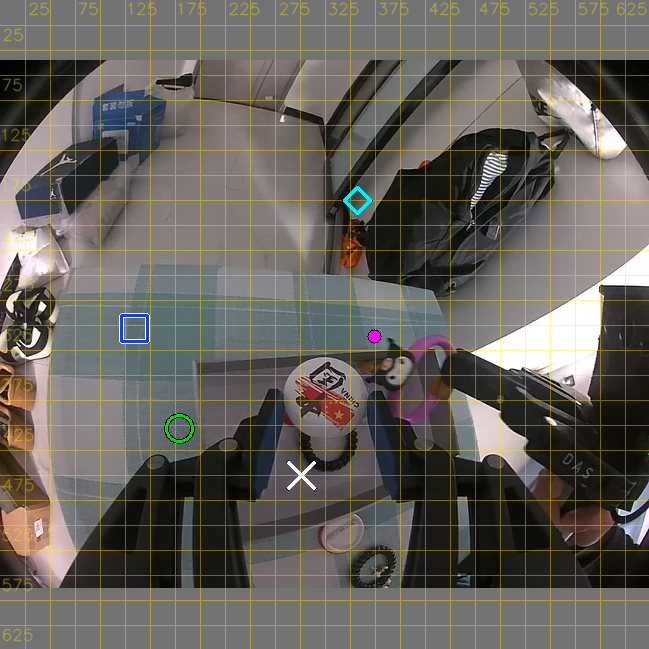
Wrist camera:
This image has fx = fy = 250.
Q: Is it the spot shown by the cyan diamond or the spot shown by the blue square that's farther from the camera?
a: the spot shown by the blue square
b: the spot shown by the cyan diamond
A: b
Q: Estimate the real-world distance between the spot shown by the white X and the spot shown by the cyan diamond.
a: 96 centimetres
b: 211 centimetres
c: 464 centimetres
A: a
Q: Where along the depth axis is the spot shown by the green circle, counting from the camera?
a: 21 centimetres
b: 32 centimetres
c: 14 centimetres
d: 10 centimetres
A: c
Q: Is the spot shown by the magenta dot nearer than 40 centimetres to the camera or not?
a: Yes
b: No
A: a
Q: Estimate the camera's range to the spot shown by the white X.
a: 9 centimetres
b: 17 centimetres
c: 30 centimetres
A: b
